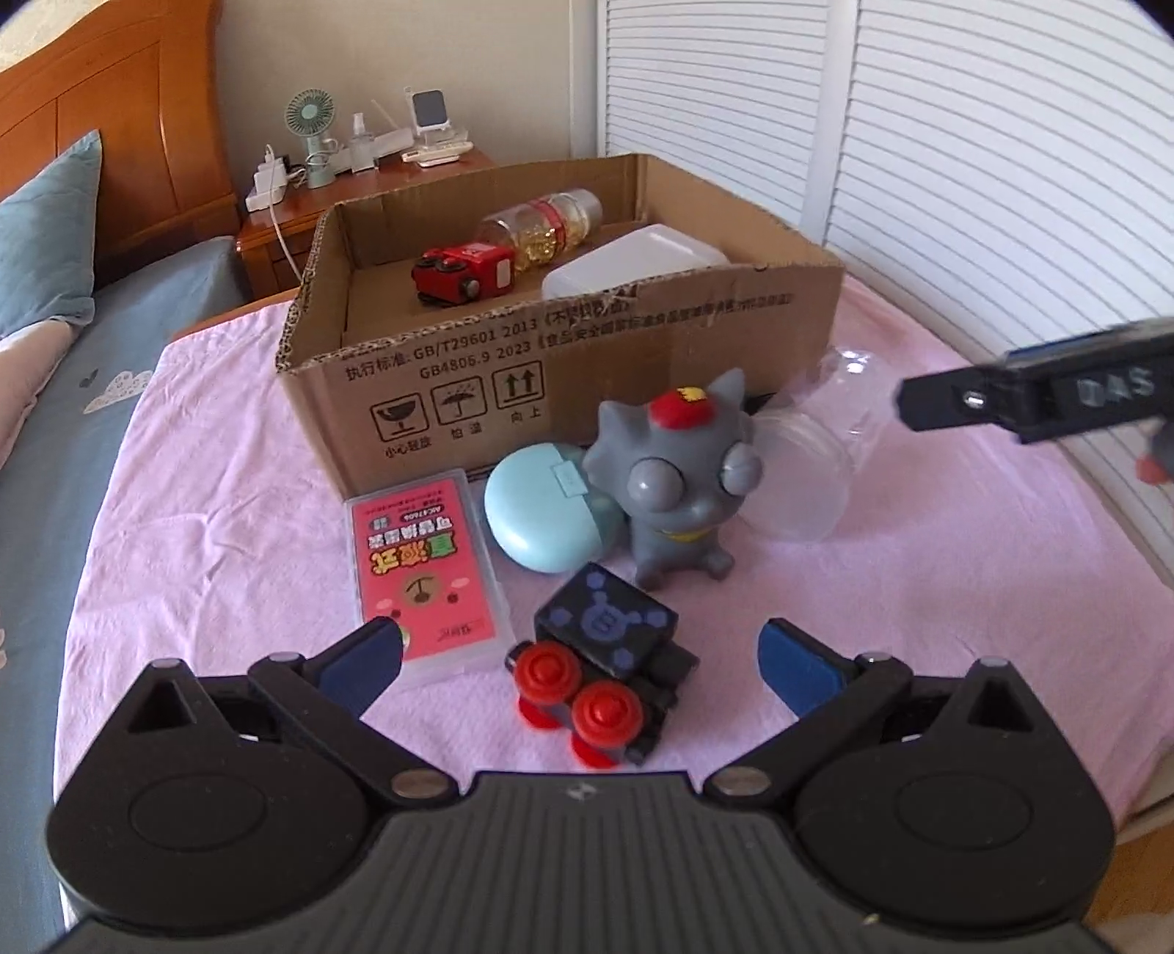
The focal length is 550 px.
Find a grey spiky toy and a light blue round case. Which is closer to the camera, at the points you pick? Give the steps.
Grey spiky toy: at (679, 461), depth ~ 16.3 cm
Light blue round case: at (552, 521), depth ~ 19.8 cm
Depths: 16.3 < 19.8
Closer: grey spiky toy
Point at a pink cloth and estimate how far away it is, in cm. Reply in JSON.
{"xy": [972, 544], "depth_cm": 20.6}
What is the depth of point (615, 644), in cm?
15.6
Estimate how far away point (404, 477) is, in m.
0.224
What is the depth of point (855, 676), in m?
0.090
